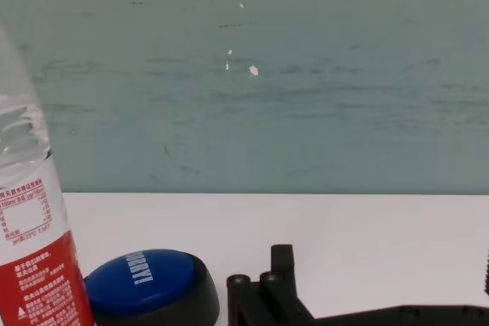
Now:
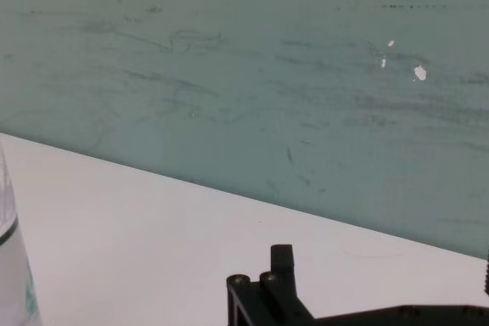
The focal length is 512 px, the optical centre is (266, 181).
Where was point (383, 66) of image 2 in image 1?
[227, 69]
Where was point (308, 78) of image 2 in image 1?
[172, 86]
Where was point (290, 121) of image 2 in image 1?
[162, 122]
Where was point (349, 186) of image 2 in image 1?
[217, 164]
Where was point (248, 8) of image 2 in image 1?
[113, 37]
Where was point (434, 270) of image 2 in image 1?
[288, 206]
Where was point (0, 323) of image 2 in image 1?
[53, 202]
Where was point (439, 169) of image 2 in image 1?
[279, 137]
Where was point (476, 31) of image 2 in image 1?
[285, 37]
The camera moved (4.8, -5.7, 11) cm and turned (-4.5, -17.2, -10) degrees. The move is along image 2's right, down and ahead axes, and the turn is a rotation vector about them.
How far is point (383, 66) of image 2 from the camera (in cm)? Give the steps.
In image 1: (227, 69)
Lens distortion: small
Without the rotation = (227, 69) rotated by (4.5, 17.2, 10) degrees = (408, 31)
Disparity in y = 31 - 66 = -35 px
Pixels from centre = 31 - 181 = -150 px
Depth = (focal length · move down - pixels from centre · move ahead) / disparity = (512 · (-5.7) - (-150) · 11) / (-35) = (-2918.4 - (-1650)) / (-35) = -1268.4 / (-35) = 36.2 cm
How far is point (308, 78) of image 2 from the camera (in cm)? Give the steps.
In image 1: (172, 86)
Lens distortion: small
Without the rotation = (172, 86) rotated by (4.5, 17.2, 10) degrees = (348, 43)
Disparity in x = 348 - 308 = 40 px
Pixels from centre = 348 - 266 = 82 px
Depth = (focal length · move right - pixels from centre · move ahead) / disparity = (512 · 4.8 - 82 · 11) / 40 = (2457.6 - 902) / 40 = 1555.6 / 40 = 38.9 cm
